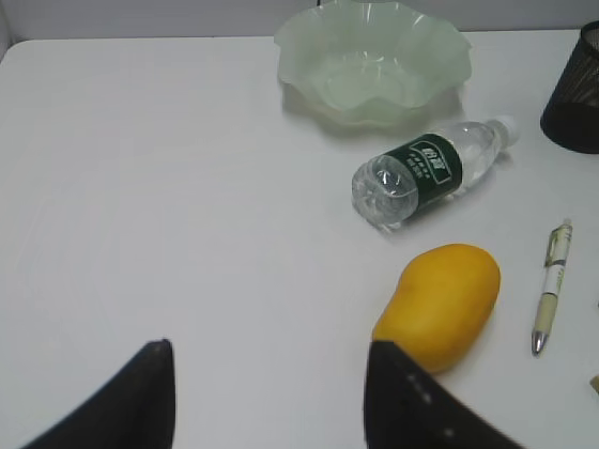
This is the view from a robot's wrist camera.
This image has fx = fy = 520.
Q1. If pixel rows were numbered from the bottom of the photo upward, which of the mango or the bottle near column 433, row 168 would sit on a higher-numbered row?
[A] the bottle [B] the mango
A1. [A]

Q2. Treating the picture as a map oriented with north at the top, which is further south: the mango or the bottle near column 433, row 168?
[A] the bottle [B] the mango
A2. [B]

